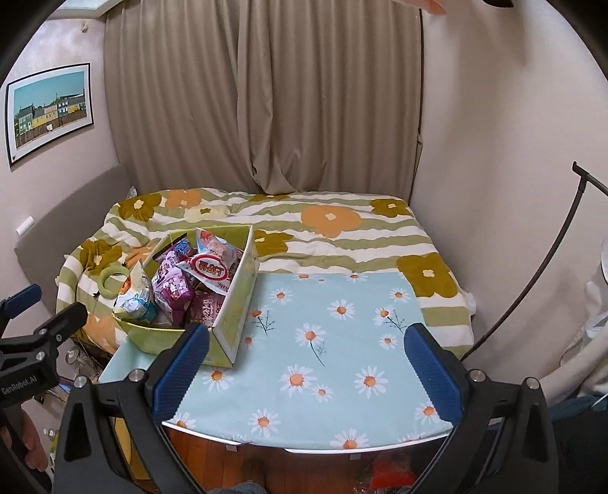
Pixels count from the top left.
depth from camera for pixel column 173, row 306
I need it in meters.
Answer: Roughly 0.373 meters
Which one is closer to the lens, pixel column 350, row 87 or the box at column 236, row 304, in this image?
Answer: The box at column 236, row 304
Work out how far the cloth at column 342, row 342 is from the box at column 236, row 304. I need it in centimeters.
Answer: Roughly 22.1 centimeters
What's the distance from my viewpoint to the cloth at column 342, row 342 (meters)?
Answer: Roughly 0.448 meters
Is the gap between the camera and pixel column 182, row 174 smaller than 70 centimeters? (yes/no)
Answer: No
